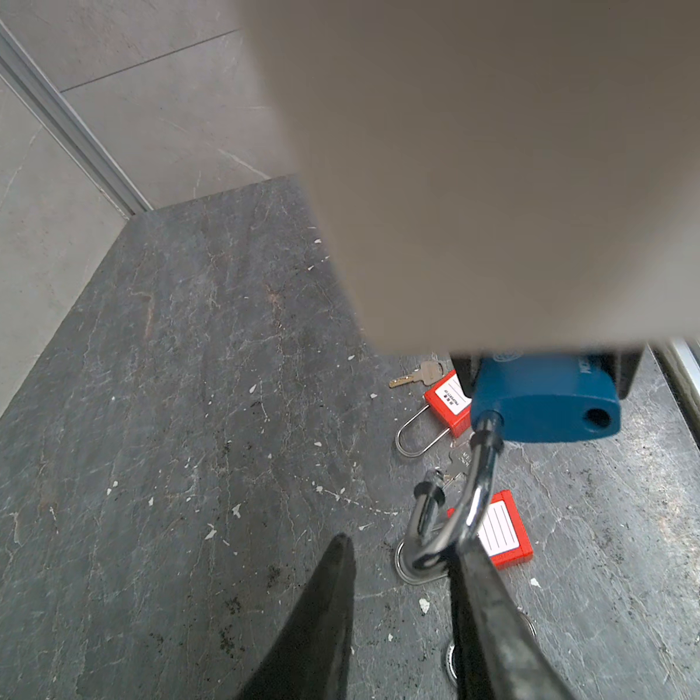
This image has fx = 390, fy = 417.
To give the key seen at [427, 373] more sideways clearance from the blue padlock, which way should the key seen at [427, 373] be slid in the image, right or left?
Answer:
Left.
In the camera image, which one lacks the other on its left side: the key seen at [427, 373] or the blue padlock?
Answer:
The key.
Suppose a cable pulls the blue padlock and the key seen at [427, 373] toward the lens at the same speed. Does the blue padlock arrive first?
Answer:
Yes.
